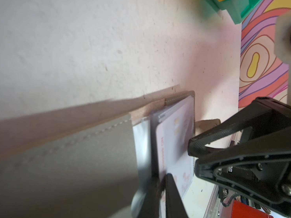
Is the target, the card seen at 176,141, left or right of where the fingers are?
Right, I think.
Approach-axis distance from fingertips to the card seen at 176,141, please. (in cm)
Still 2.3 cm.
